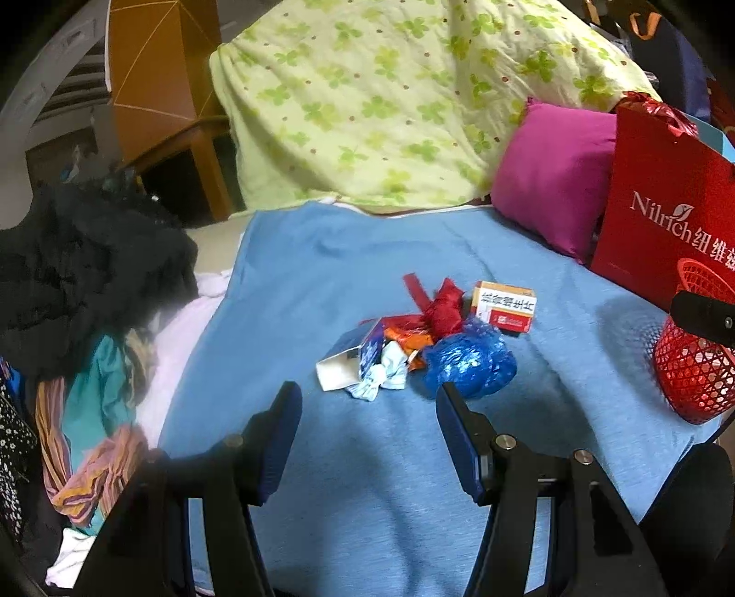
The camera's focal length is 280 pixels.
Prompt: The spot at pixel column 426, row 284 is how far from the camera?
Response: 18.1 in.

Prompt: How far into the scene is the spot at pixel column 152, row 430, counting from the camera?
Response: 12.1 in.

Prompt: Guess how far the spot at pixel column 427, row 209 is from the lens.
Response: 31.5 in.

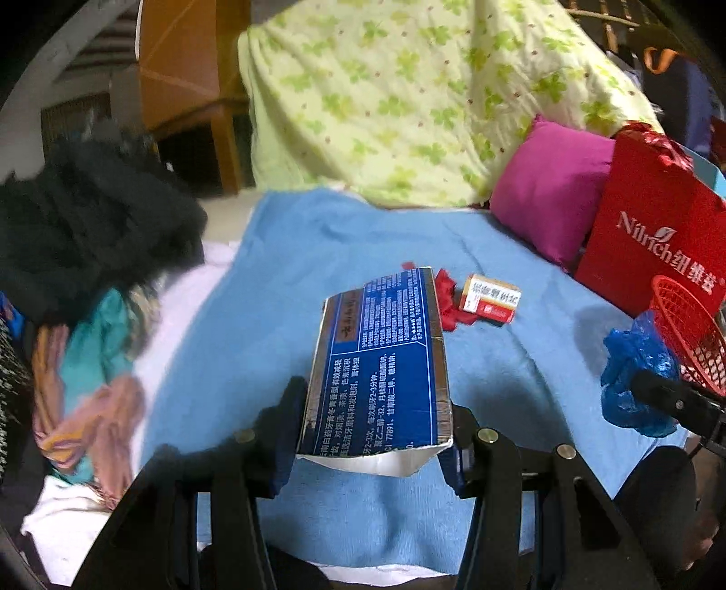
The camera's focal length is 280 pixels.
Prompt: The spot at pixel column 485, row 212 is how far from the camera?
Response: 30.6 in.

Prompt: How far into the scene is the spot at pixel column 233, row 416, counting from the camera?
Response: 11.5 in.

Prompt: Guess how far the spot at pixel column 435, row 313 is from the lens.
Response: 4.5 in.

